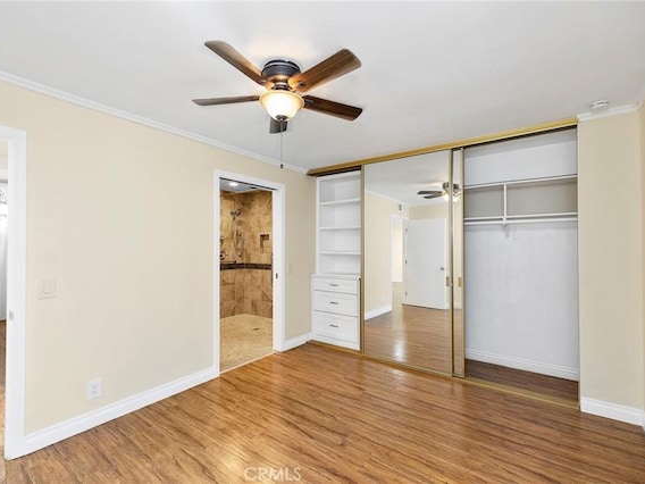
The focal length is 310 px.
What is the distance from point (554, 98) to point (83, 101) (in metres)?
3.60

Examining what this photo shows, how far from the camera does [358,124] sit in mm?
2903

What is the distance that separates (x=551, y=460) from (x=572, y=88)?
8.45 feet

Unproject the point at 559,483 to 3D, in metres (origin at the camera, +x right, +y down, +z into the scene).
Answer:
(1.42, 1.45, 1.90)

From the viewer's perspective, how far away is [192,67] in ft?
6.37

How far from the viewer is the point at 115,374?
2575 millimetres

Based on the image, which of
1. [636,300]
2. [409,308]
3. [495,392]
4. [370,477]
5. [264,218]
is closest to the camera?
[370,477]

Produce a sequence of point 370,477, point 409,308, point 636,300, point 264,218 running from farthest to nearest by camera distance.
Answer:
point 264,218 > point 409,308 > point 636,300 > point 370,477

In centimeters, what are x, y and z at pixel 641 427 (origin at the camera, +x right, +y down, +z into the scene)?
(249, 145, 249)

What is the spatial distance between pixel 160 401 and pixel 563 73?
13.3 ft

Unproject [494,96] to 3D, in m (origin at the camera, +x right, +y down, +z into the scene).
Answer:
(1.29, -1.09, 2.36)

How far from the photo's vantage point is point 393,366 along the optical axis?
12.4ft

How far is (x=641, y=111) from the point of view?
250 centimetres

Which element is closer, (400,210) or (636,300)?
(636,300)

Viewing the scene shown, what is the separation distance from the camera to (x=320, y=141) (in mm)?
3379

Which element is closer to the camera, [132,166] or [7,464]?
[7,464]

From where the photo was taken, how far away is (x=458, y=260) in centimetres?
345

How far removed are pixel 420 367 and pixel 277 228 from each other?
97.9 inches

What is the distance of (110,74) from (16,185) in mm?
996

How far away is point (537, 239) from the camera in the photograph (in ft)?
11.6

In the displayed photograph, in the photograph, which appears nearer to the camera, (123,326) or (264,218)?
(123,326)

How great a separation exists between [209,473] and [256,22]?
8.61 ft

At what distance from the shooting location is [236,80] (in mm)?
2081
